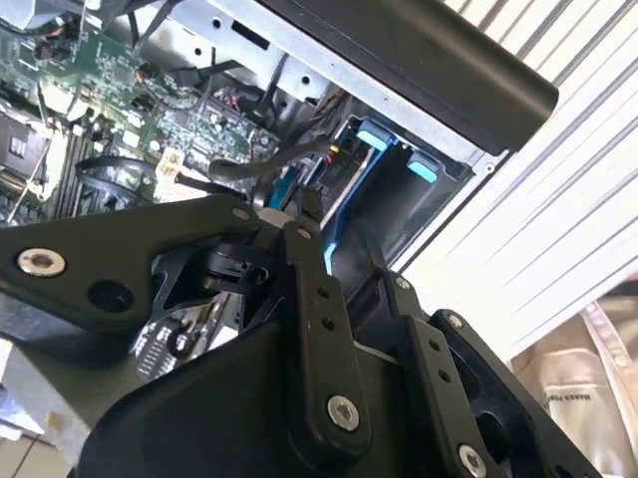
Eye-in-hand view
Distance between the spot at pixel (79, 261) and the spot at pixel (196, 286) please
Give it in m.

0.04

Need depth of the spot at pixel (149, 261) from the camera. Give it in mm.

77

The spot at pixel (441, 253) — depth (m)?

0.42

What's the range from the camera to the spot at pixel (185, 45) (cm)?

32

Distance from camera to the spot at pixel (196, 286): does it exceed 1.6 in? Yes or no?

Yes

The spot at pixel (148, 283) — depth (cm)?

7

